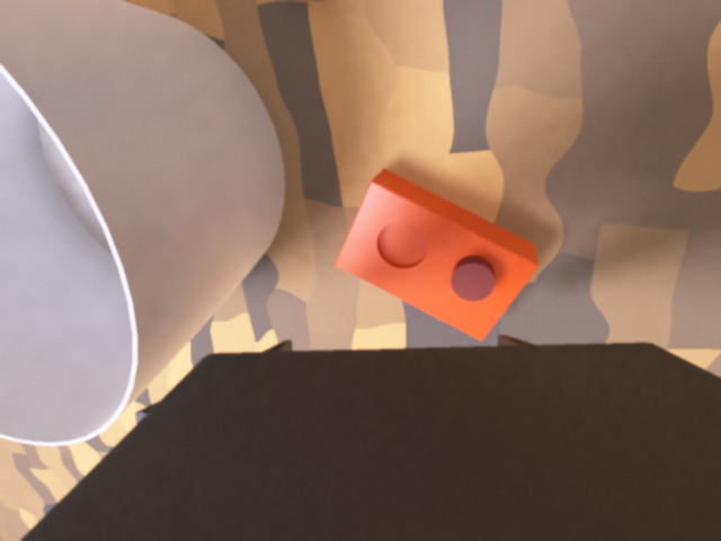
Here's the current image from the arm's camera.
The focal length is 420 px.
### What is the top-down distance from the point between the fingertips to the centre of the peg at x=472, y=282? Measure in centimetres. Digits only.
3

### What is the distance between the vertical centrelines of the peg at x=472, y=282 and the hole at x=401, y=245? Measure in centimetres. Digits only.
3

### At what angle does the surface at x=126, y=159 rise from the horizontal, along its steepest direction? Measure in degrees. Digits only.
88

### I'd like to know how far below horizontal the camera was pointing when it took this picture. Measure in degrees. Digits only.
59

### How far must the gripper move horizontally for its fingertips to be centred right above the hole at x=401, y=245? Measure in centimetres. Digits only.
3

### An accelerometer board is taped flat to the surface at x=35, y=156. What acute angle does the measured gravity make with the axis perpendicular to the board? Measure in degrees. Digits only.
84

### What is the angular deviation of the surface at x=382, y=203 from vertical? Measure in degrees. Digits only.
90

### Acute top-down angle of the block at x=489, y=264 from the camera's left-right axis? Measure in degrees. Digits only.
23

